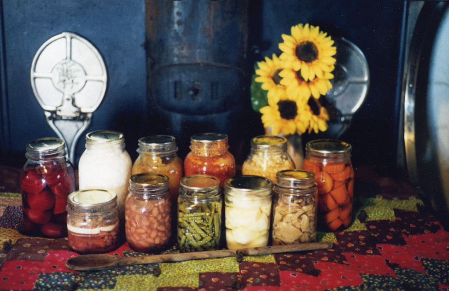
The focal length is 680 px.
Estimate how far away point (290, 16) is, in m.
1.409
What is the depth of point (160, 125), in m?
1.402
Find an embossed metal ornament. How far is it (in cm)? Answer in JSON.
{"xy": [68, 84], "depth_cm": 140.7}
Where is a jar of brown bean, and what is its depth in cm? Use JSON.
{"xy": [148, 212], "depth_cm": 113.0}
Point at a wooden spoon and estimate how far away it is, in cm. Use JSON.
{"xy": [181, 257], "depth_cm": 112.1}
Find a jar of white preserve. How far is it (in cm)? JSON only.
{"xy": [106, 164], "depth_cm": 120.5}
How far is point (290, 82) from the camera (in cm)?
126.9
